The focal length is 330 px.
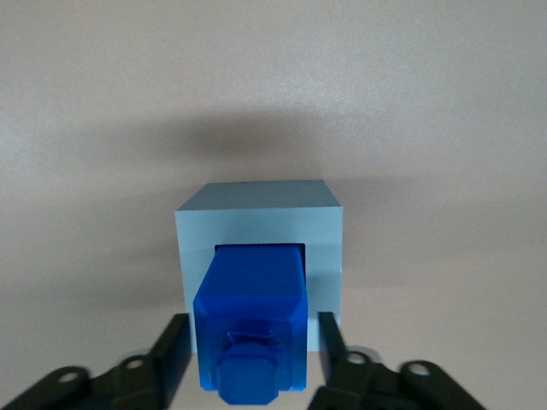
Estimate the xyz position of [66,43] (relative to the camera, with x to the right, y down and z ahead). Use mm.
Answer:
(-151, -116, 233)

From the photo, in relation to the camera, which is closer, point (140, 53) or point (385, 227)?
point (140, 53)

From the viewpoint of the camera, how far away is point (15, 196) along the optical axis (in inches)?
10.16

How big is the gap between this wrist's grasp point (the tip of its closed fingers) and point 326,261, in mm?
55

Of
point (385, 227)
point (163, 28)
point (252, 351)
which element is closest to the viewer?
point (252, 351)

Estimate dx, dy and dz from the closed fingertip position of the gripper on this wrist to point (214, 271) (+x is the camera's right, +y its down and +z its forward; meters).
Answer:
(-0.020, -0.022, 0.001)

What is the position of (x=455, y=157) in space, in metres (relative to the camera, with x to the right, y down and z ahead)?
(0.137, -0.037, 0.252)

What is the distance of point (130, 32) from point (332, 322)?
23.4 centimetres

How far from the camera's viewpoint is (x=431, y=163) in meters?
0.253

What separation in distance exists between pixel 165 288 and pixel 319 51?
0.223 metres

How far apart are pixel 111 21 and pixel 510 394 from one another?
45.4 centimetres

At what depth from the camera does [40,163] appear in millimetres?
252

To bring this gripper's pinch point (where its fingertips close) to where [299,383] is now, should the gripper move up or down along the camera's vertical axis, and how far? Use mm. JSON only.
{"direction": "down", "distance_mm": 22}

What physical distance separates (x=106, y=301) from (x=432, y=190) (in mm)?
284

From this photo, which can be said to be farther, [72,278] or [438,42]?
[72,278]

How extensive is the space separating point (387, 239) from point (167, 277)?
0.184 metres

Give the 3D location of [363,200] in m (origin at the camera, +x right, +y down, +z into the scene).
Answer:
(0.068, -0.004, 0.259)

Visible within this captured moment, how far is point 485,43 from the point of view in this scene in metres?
0.234

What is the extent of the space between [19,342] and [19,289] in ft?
0.169

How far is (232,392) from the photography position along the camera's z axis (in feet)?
0.400

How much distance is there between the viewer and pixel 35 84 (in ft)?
0.784

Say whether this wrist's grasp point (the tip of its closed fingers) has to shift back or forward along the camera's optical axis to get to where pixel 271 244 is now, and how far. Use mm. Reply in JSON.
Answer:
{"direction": "forward", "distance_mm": 32}

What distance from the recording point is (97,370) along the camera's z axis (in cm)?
29.3

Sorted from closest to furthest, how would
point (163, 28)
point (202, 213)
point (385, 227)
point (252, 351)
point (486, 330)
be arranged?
point (252, 351)
point (202, 213)
point (163, 28)
point (385, 227)
point (486, 330)

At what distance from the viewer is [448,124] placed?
24.6cm

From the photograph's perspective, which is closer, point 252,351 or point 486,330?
point 252,351

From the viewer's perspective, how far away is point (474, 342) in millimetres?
288
